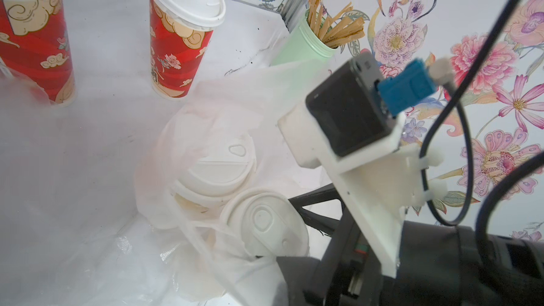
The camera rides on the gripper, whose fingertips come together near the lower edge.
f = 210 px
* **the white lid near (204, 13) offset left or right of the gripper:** Left 10 cm
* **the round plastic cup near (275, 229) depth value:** 16 cm
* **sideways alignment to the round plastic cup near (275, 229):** Left 1 cm
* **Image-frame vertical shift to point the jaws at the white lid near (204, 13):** Up
